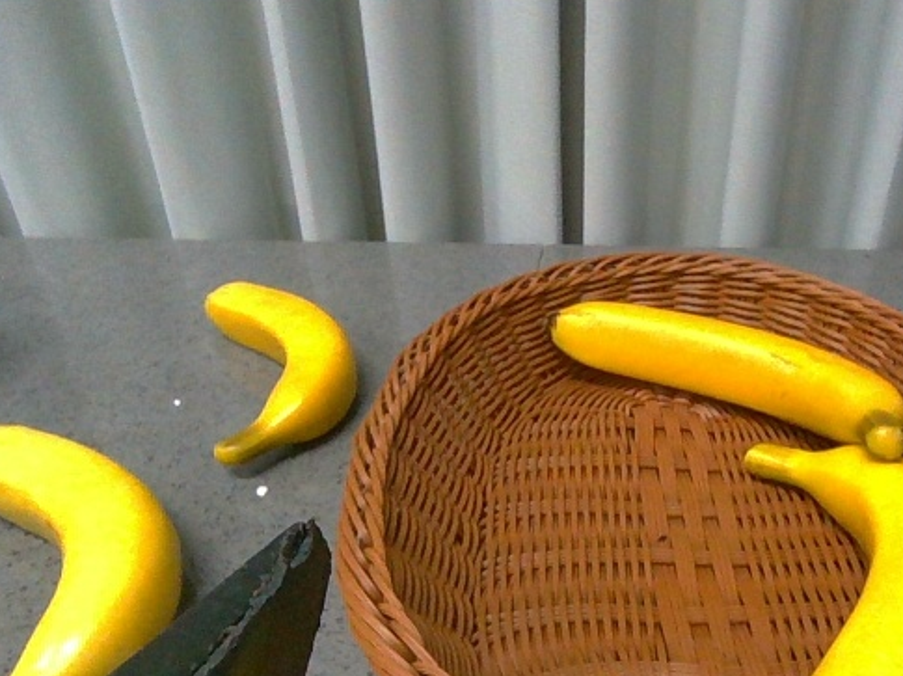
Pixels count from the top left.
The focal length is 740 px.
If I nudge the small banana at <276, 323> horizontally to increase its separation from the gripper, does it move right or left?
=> Left
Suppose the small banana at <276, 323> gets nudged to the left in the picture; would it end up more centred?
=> No
